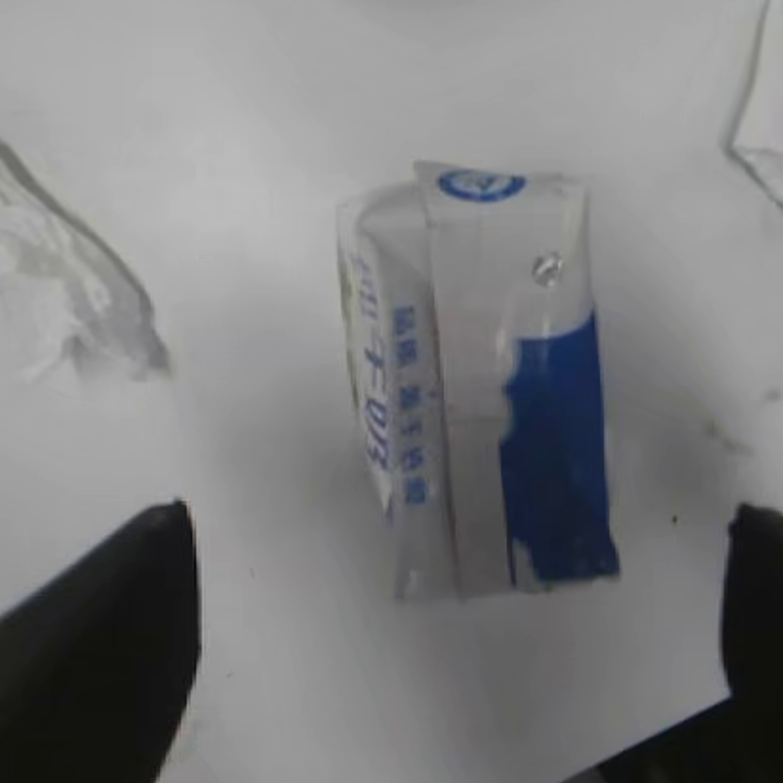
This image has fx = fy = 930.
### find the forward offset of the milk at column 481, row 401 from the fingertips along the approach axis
3.5 centimeters

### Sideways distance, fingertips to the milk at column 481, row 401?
0.3 centimeters right

